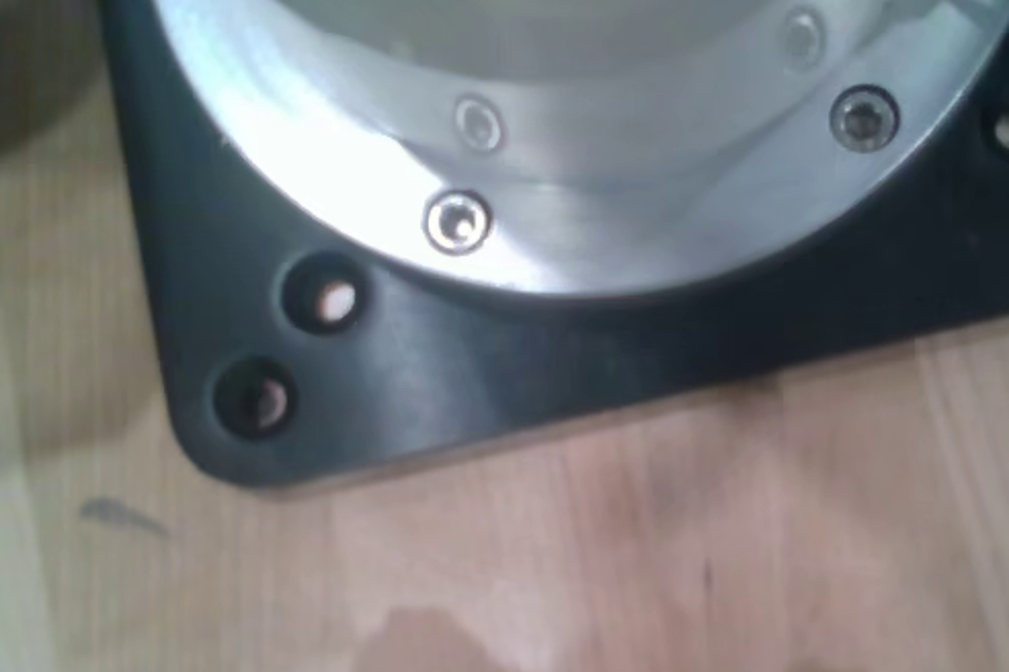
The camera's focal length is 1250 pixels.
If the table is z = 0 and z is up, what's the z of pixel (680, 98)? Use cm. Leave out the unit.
1.8
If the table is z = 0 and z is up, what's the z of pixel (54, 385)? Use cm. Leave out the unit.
0.0
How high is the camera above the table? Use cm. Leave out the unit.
16.8
